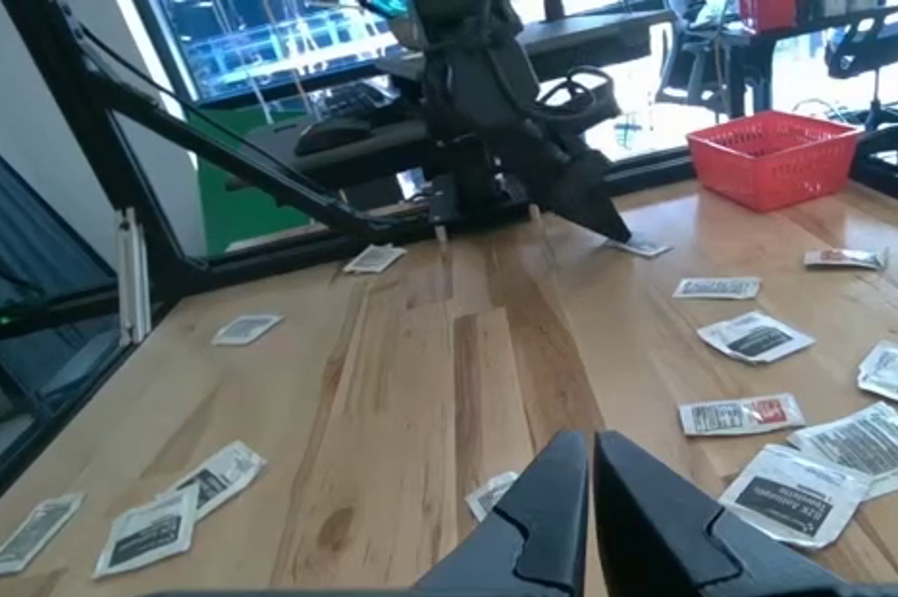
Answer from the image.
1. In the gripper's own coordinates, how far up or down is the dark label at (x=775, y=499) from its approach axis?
108 millimeters down
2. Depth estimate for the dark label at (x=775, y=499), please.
283 millimeters
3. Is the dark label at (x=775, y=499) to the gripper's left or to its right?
Right
